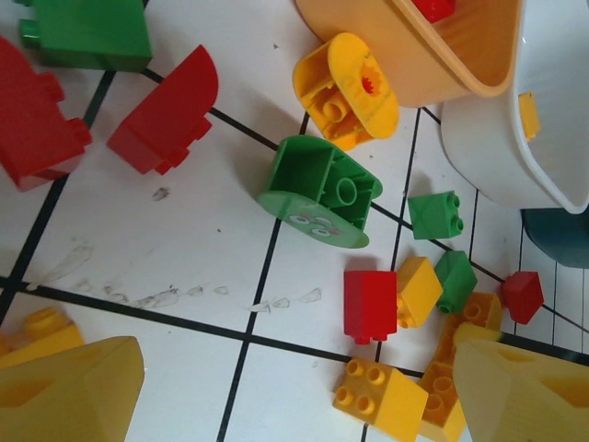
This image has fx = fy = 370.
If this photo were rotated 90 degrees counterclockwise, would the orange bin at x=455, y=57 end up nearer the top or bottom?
Top
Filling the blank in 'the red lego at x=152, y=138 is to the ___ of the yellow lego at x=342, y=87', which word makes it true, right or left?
Left
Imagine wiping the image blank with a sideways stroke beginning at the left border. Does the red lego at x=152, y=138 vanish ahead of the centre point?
Yes
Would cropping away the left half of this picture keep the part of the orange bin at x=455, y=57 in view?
Yes
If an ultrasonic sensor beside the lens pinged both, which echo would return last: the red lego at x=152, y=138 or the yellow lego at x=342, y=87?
The yellow lego
